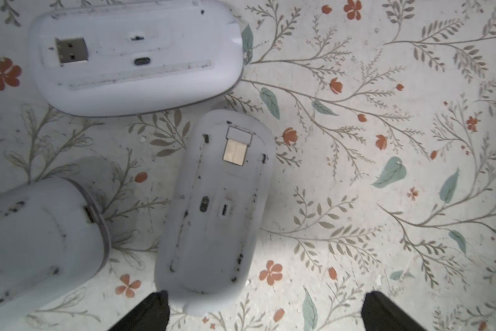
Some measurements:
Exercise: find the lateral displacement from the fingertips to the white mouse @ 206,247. 3.1 centimetres to the left
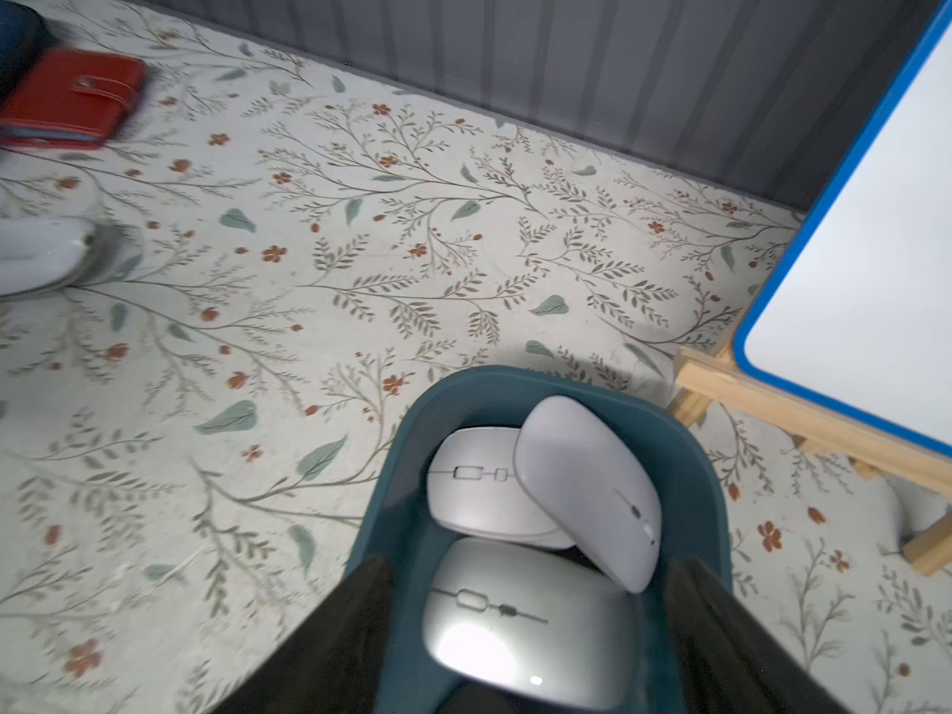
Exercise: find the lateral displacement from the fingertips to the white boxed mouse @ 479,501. 3.2 centimetres to the left
